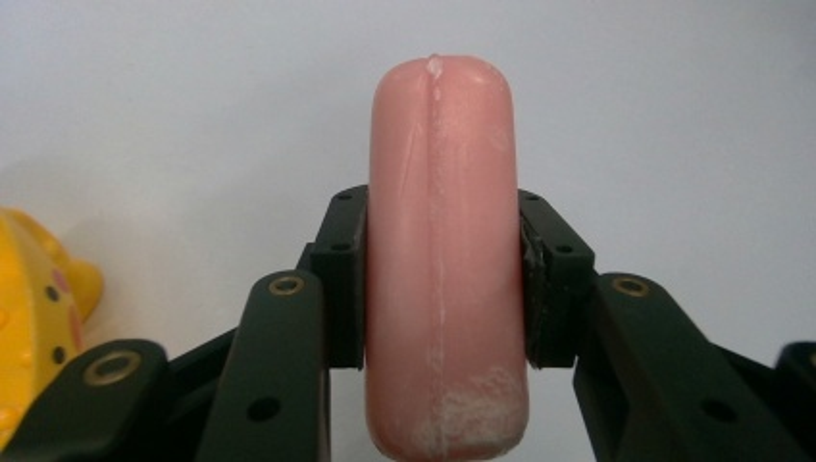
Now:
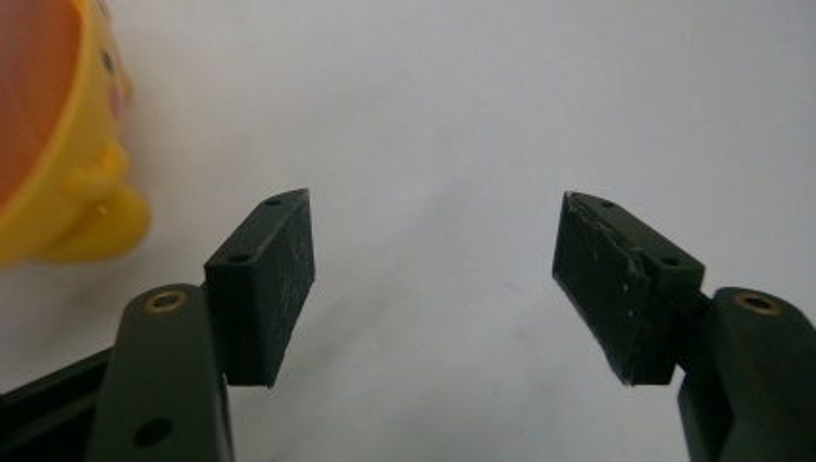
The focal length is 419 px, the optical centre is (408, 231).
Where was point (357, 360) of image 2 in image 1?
out of view
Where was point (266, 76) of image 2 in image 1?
[225, 258]
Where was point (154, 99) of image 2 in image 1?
[129, 298]
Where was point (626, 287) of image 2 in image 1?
on the gripper
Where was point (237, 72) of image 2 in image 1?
[199, 258]
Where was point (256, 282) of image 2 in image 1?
on the gripper
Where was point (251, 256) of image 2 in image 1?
on the gripper
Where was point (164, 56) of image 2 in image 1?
[134, 250]
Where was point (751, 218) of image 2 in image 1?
hidden
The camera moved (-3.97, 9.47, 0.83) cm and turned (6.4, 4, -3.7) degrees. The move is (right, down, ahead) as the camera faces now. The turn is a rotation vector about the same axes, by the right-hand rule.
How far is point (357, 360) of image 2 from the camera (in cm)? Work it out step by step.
Same point in image 1: out of view, so can't triangulate
Depth ≈ 13.6 cm
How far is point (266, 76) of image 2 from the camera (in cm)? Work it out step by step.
Same point in image 1: (225, 258)
Lens distortion: small
With the camera's turn undone = (225, 258) rotated by (-6.4, -4, 3.7) degrees = (183, 294)
Parallax in y = 294 − 76 = 218 px
Pixels from centre = 294 − 231 = 63 px
Depth = (focal length × move down − pixels from centre × move ahead) ÷ parallax = (419 × 9.47 − 63 × 0.83) ÷ 218 = (3967.93 − 52.29) ÷ 218 = 3915.64 ÷ 218 = 18.0 cm
